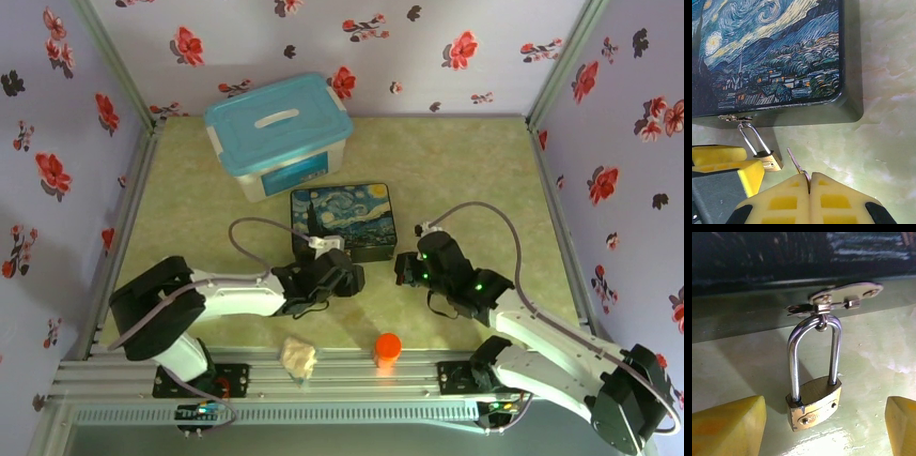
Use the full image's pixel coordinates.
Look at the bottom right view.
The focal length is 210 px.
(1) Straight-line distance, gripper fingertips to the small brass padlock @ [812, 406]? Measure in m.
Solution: 0.013
